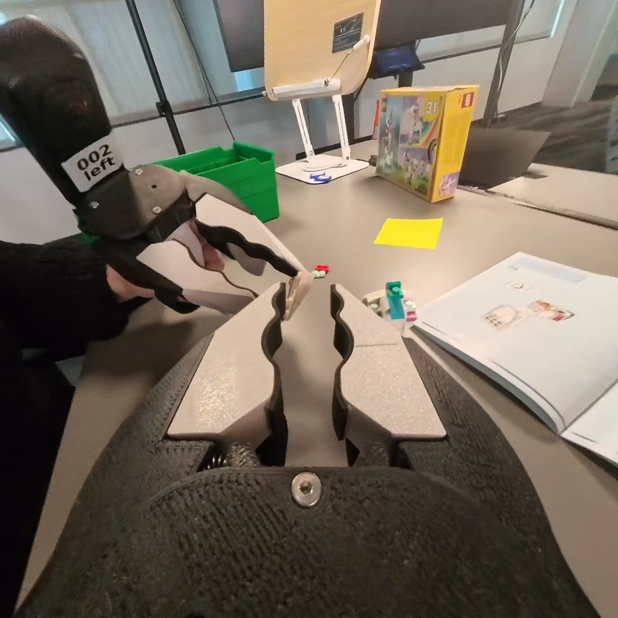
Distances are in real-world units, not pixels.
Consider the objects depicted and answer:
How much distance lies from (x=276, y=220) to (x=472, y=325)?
0.358 m

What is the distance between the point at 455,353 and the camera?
20.3cm

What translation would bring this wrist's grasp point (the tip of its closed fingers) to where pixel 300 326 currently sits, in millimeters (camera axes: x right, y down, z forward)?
(-8, 31, 103)

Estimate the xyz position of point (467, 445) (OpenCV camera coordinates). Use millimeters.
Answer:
(37, 32, 61)

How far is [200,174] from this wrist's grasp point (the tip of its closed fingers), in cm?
31.2

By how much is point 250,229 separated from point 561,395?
23.2cm

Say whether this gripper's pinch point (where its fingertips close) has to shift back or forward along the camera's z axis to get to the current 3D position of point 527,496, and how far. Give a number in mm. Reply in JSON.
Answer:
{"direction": "back", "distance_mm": 101}

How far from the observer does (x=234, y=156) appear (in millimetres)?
551

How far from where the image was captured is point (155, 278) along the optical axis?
16.4 cm

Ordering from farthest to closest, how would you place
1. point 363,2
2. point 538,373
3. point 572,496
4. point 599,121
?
point 599,121
point 363,2
point 538,373
point 572,496

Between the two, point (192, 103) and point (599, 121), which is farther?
point (599, 121)

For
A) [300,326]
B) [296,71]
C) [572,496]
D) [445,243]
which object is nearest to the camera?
[572,496]

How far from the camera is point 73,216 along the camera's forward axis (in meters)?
2.339

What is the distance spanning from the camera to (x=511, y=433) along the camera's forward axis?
16.0 cm

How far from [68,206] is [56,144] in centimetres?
303.9

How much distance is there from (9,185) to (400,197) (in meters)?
3.156

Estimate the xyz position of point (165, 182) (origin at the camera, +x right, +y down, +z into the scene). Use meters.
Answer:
(-0.106, -0.093, 0.191)

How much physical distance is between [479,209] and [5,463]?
55.8 cm

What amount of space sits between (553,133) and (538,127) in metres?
0.324

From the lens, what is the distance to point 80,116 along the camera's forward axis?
14.1 cm

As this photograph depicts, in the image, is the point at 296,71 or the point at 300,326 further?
the point at 296,71

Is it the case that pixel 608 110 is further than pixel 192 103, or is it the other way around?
pixel 608 110

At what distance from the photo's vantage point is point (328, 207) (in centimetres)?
47.2

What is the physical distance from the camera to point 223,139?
99.10 inches

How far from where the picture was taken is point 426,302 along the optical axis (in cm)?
25.3

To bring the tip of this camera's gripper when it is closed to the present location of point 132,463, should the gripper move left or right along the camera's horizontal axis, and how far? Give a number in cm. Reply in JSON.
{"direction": "left", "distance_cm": 3.9}

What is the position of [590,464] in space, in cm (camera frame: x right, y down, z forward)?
(15.5, 8.5, 14.3)
